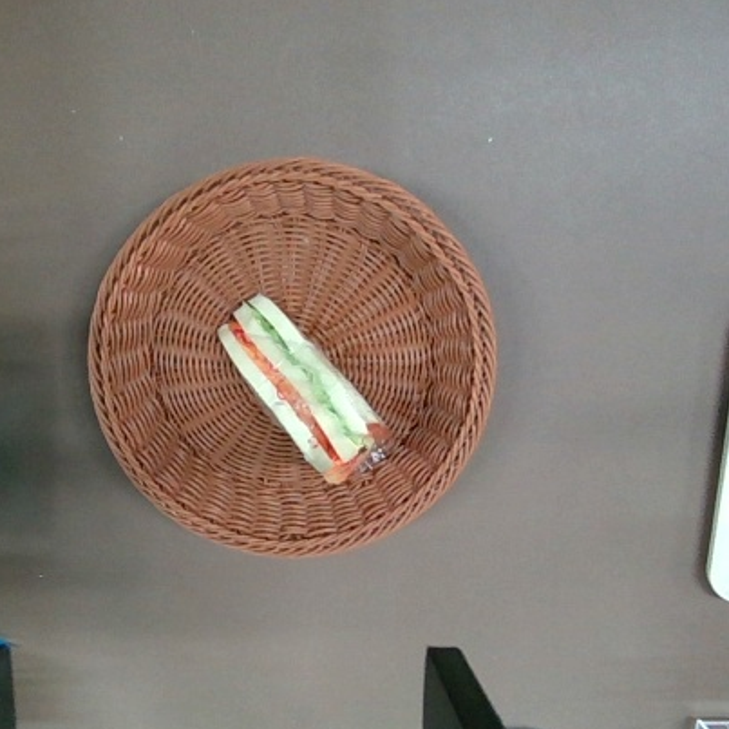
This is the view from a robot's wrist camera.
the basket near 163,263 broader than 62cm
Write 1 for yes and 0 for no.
0

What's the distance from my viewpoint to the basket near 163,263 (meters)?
0.508m.

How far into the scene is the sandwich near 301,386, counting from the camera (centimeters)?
47.0cm.

